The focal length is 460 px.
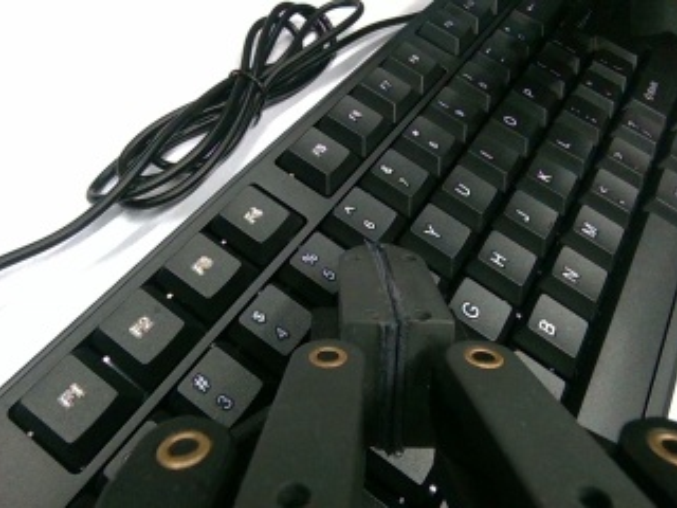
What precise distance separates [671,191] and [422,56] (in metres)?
0.095

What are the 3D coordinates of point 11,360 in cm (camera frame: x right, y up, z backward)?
(-8.1, -2.7, -11.3)

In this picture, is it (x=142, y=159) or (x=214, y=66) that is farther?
(x=214, y=66)

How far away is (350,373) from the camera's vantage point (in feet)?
0.211

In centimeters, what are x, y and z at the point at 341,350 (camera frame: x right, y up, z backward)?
(0.0, -1.5, -6.9)

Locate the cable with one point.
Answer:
(204, 117)

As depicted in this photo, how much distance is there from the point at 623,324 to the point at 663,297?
0.019m

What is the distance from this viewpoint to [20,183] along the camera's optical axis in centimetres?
13.8

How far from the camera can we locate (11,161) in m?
0.141

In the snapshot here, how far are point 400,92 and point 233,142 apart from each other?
57 mm

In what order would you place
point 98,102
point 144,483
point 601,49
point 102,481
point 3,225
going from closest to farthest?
point 144,483, point 102,481, point 3,225, point 98,102, point 601,49

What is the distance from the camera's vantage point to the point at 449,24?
175mm

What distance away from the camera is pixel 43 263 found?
0.415 ft

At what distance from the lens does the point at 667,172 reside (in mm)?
156

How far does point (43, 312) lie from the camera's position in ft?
0.393

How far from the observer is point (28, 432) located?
9.0cm

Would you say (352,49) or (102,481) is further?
(352,49)

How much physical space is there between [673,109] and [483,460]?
0.620 feet
